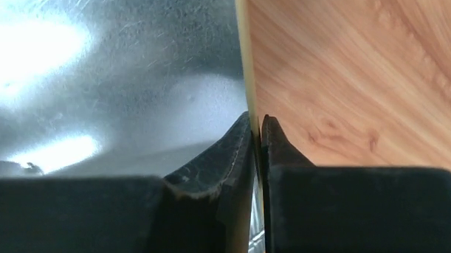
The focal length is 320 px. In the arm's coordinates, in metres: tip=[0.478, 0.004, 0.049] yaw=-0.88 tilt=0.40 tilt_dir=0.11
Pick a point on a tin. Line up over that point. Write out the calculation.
Tin: pixel (124, 76)
Where the gripper would land: (249, 89)
Offset right in the image ≈ -0.062 m
Offset up in the image ≈ 0.015 m
Image right, in the arm's axes = (cos(yaw), sin(yaw)) = (cos(-0.88), sin(-0.88)) = (0.637, -0.771)
Image up, in the arm's axes = (-sin(yaw), cos(yaw)) = (0.771, 0.637)
Move = offset right * image right + offset up * image up = -0.062 * (0.637, -0.771) + 0.015 * (0.771, 0.637) = (-0.028, 0.057) m
Goal = tip + move = (0.478, 0.004) + (-0.028, 0.057) = (0.450, 0.061) m
Distance to move = sqrt((-0.028)^2 + 0.057^2) = 0.064 m
Lined up before the move (within 0.02 m)? 0.064 >= 0.02, so no
